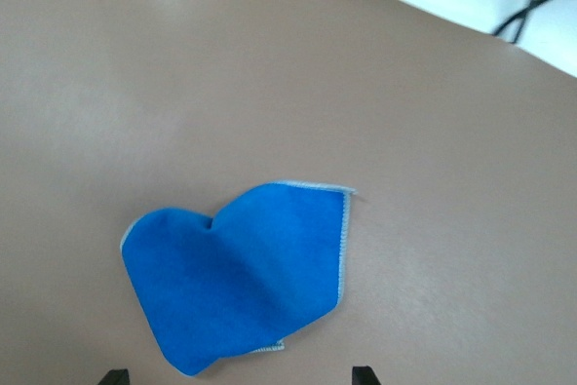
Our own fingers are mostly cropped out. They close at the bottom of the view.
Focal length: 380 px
Q: How far left or right of the fingertips is the cloth at 236,277?
A: left by 1.6 centimeters
